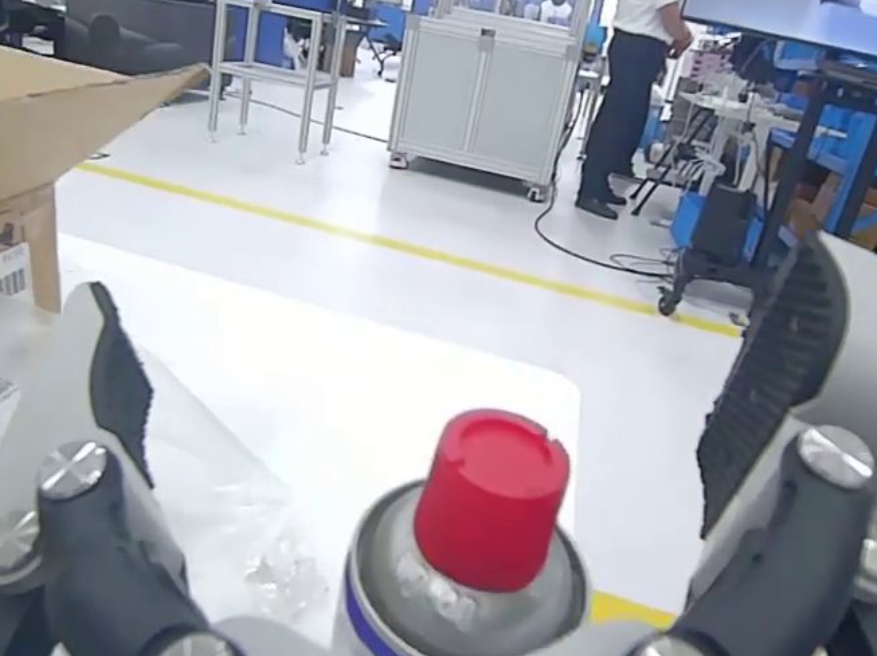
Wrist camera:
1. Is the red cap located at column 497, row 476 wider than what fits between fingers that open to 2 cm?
Yes.
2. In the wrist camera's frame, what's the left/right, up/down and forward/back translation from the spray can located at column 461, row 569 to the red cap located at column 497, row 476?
Right by 0.8 cm, then up by 2.1 cm, then back by 0.1 cm.
